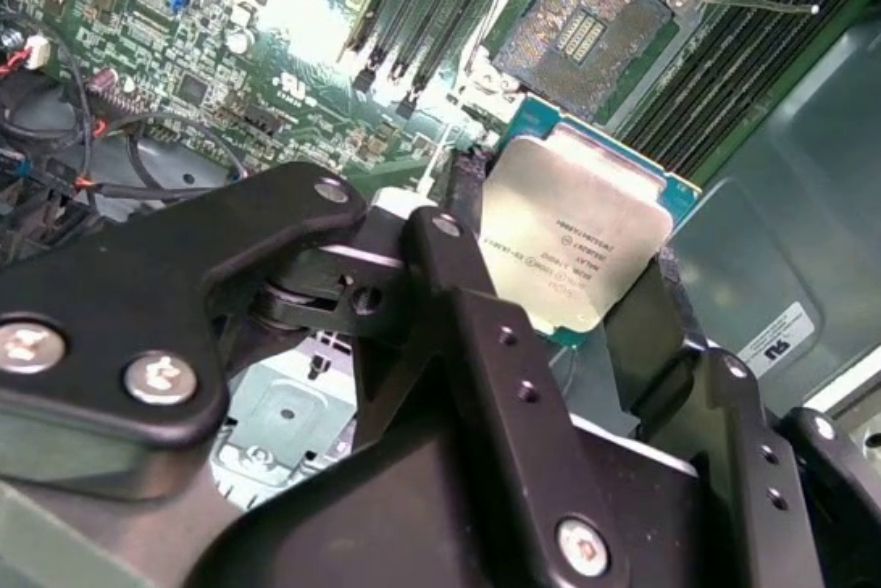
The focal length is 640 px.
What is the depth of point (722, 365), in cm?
12.0
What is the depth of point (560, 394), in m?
0.08
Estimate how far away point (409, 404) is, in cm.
9.3
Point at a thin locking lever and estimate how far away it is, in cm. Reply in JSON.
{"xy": [767, 5], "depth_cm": 25.4}
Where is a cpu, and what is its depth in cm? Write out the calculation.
Location: (573, 254)
Edges: (484, 179), (641, 271)
Size in pixels = sqrt((641 - 484)**2 + (271 - 179)**2) = 182 px
True size ~ 4.3 cm
Depth = focal length * true size / size in pixels = 640 * 4.3 / 182 = 15.1 cm
